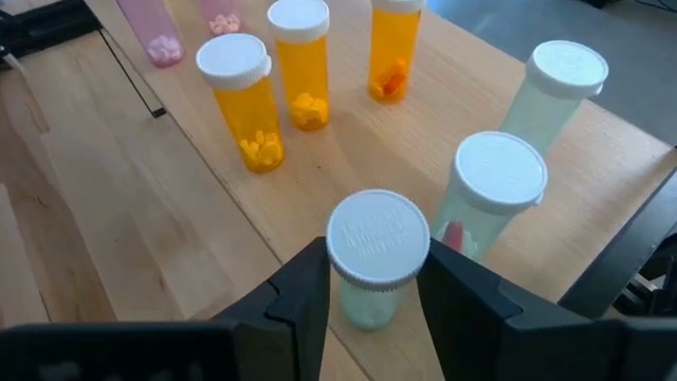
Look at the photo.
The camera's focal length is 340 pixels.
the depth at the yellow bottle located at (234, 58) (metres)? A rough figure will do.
approximately 0.13m
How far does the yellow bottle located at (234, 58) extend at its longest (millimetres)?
approximately 62mm
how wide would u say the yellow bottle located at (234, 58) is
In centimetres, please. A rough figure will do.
approximately 2cm
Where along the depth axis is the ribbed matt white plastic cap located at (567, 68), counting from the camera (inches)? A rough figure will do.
approximately 5in
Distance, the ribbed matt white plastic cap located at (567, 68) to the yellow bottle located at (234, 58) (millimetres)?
approximately 121mm
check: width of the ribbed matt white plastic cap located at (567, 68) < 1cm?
nope
